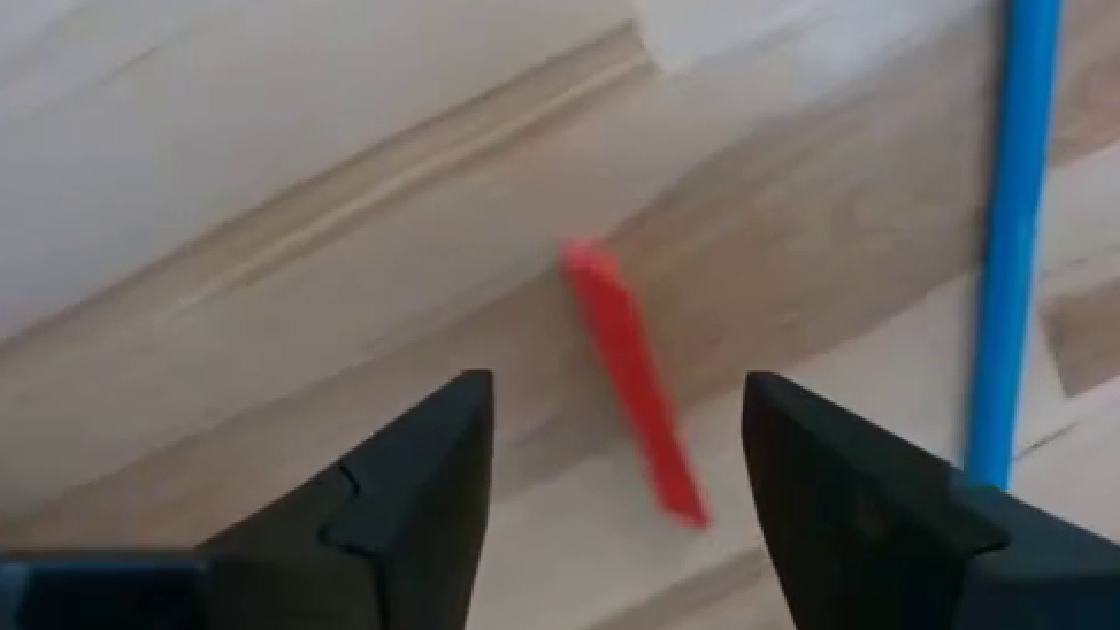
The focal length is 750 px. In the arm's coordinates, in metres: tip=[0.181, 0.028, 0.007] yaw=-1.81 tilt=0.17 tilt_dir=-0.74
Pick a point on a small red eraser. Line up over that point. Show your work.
Small red eraser: pixel (633, 380)
Spot straight below the gripper: (615, 372)
Error right in the picture ≈ 0.003 m
Error up in the picture ≈ -0.001 m
Picture right, in the arm's axes = (cos(yaw), sin(yaw)) = (cos(-1.81), sin(-1.81)) = (-0.237, -0.972)
Picture up, in the arm's axes = (-sin(yaw), cos(yaw)) = (0.972, -0.237)
Move = error right · picture right + error up · picture up = 0.003 · (-0.237, -0.972) + (-0.001) · (0.972, -0.237) = (-0.002, -0.003) m
Target = tip + move = (0.181, 0.028) + (-0.002, -0.003) = (0.179, 0.025) m
Length of the move = √((-0.002)² + (-0.003)²) = 0.004 m
Already lined up (within 0.02 m)? 0.004 < 0.02, so yes
